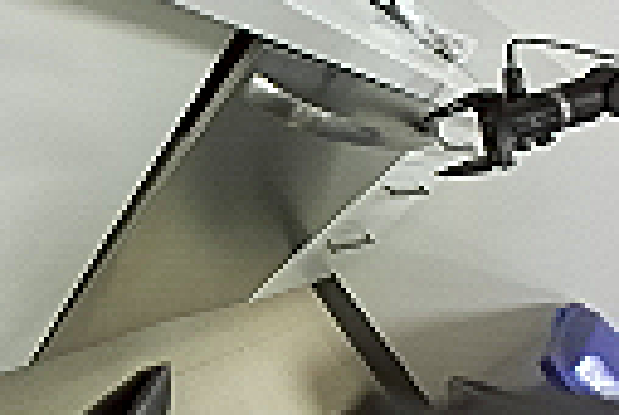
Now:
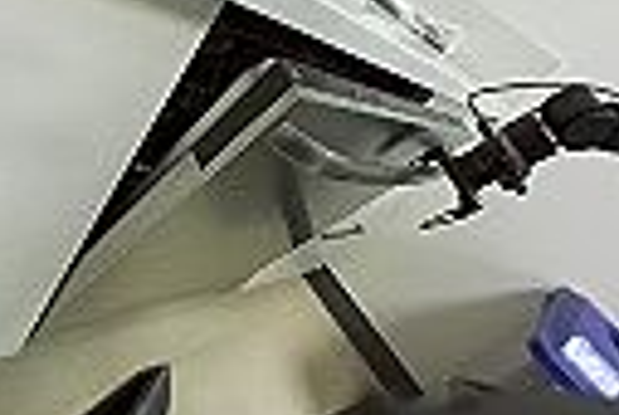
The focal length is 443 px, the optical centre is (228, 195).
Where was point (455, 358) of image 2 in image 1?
[464, 371]
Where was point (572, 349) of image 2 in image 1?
[585, 369]
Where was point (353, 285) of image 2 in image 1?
[361, 295]
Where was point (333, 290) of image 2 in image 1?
[342, 300]
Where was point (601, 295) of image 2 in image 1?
[613, 311]
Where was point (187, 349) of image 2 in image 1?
[196, 358]
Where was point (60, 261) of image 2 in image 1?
[70, 273]
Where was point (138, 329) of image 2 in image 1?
[146, 337]
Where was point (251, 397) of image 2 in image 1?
[257, 407]
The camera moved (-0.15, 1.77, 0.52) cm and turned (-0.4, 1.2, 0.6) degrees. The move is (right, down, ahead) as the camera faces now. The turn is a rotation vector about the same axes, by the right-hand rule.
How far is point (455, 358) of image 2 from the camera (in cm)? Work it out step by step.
Same point in image 1: (464, 371)
Lens distortion: small
Corrected for the turn = (464, 371) rotated by (0.4, -1.2, -0.6) degrees = (453, 363)
Disparity in y = 363 - 358 = 5 px, too small to triangulate
Estimated depth ≈ 128.8 cm
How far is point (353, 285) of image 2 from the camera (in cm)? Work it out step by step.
Same point in image 1: (361, 295)
Lens distortion: small
Corrected for the turn = (361, 295) rotated by (0.4, -1.2, -0.6) degrees = (352, 290)
Disparity in y = 290 - 285 = 5 px, too small to triangulate
Estimated depth ≈ 147.6 cm
